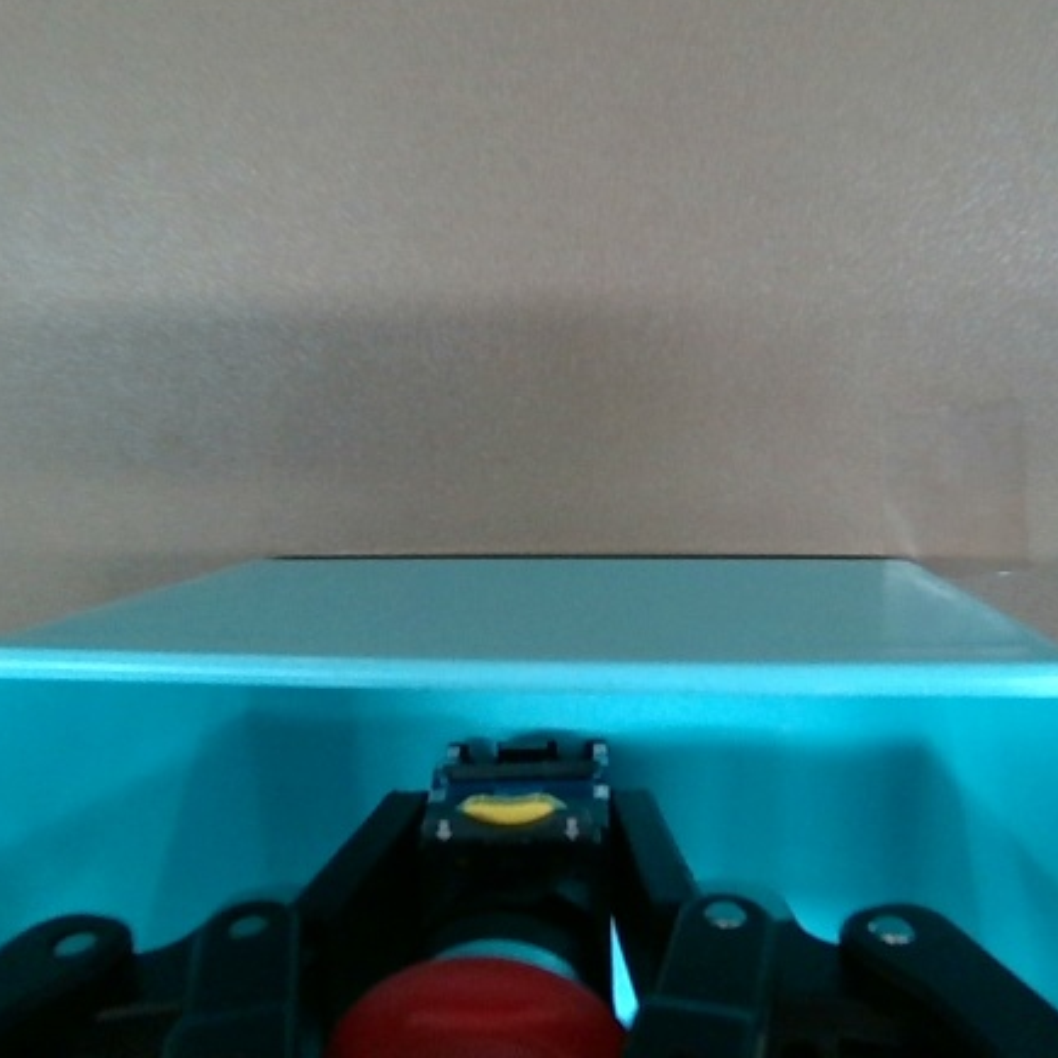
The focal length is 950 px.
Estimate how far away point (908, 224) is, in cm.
15.3
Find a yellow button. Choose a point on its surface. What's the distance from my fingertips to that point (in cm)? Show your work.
Where the fingertips would meet: at (520, 841), depth ≈ 16.4 cm
Yellow button: at (487, 808), depth ≈ 13.2 cm
Forward = object depth - fingertip depth = 13.2 - 16.4 = -3.2 cm
Right of the fingertips ≈ -0.3 cm
Down from the fingertips ≈ -1.7 cm
Distance = sqrt(forward^2 + right^2 + down^2) = sqrt((-3.2)^2 + (-0.3)^2 + (-1.7)^2) = 3.6 cm
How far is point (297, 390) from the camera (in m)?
0.171
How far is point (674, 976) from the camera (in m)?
0.099
